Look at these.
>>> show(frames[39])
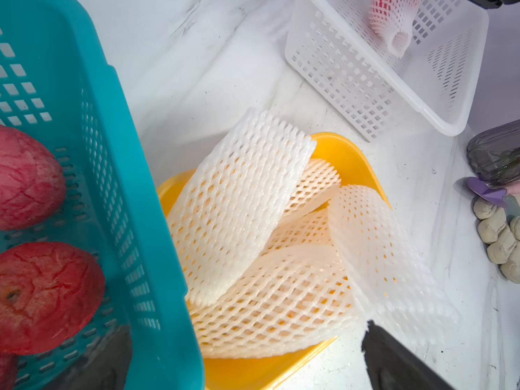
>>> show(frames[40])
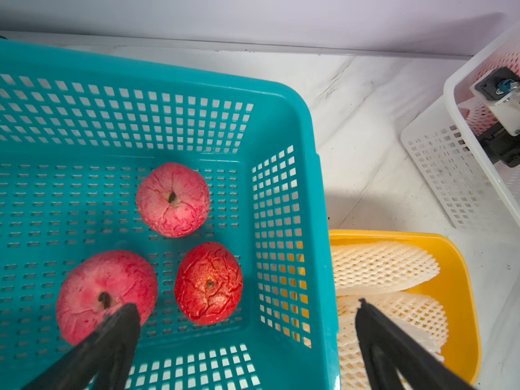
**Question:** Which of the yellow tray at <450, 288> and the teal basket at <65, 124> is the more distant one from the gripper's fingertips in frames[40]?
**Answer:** yellow tray

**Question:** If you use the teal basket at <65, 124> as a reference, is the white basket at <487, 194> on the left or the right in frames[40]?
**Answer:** right

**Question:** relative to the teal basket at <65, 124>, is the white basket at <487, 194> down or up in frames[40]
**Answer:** down

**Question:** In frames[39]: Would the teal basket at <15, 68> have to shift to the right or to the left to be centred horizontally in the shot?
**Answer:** right

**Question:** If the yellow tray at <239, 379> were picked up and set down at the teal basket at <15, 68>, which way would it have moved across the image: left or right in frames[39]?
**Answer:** left

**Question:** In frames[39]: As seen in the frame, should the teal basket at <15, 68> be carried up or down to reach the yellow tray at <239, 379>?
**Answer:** down

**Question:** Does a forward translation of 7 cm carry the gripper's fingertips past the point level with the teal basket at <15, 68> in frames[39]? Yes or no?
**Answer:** no

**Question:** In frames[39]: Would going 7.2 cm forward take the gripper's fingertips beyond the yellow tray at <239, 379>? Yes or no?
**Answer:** yes

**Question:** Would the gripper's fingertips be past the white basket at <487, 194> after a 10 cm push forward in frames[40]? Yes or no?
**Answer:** no

